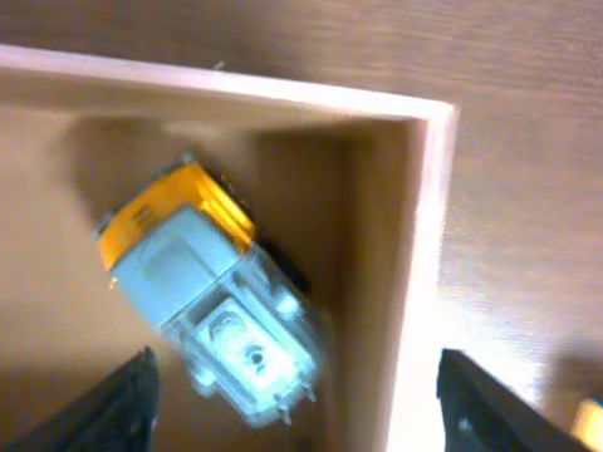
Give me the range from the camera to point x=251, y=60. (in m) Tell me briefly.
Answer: The depth is 0.204 m.
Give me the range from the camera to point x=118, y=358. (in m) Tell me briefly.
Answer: The depth is 0.208 m.
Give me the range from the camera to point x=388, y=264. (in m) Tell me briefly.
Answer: The depth is 0.132 m.
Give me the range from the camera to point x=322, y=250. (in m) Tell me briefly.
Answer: The depth is 0.217 m.
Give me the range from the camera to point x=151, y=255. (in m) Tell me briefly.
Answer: The depth is 0.138 m.
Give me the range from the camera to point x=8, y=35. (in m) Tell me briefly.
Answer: The depth is 0.186 m.
